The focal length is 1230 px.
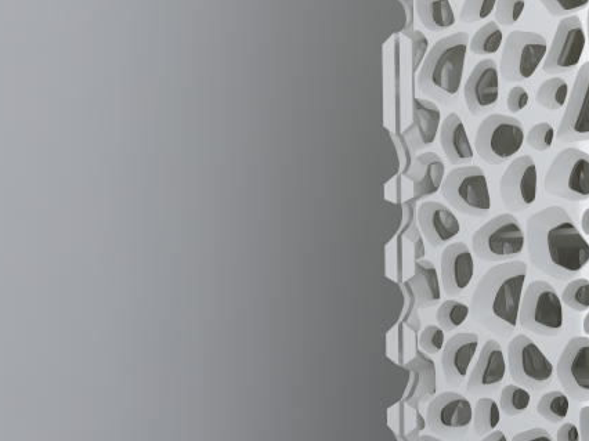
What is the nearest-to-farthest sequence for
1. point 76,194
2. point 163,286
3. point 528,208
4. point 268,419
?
point 528,208 < point 76,194 < point 163,286 < point 268,419

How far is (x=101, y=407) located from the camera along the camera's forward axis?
14.7 feet

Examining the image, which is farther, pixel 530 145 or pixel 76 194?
pixel 76 194

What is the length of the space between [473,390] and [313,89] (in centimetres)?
205

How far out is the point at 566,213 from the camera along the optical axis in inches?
148

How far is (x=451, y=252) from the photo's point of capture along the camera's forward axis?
13.2ft

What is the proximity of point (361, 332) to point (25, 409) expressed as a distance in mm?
1968

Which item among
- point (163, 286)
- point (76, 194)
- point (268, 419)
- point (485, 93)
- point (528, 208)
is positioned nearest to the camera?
point (528, 208)

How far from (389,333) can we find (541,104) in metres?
0.92

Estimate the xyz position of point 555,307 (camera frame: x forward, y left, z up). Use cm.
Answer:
(486, -104, -35)

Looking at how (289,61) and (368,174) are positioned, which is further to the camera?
(368,174)

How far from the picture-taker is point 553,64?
3.85 m

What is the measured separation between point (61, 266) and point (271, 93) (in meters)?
1.39

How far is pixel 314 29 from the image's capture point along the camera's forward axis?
5.60 m

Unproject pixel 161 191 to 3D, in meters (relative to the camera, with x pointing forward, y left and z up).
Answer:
(4.79, 0.51, 0.11)

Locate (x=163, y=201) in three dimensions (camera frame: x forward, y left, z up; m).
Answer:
(4.80, 0.50, 0.07)

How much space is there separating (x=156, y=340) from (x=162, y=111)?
0.89 m

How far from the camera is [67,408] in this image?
4356 millimetres

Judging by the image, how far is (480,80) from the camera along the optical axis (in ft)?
13.5

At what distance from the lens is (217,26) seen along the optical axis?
5.10 meters

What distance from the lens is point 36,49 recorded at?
4.37 m

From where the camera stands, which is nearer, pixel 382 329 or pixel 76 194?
pixel 76 194

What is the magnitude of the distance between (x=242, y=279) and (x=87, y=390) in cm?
94
